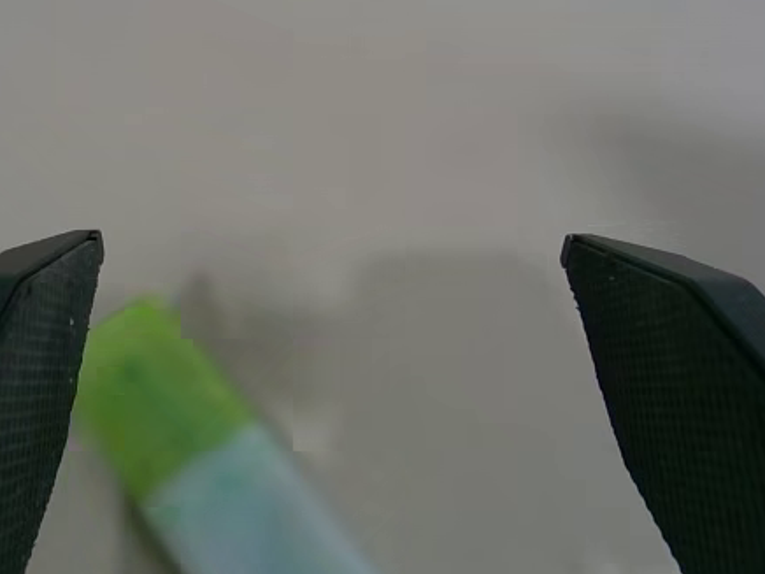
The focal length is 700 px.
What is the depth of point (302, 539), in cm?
12.1
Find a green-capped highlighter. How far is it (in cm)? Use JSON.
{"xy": [260, 550], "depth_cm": 11.9}
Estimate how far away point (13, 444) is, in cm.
7.1
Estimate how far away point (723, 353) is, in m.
0.067
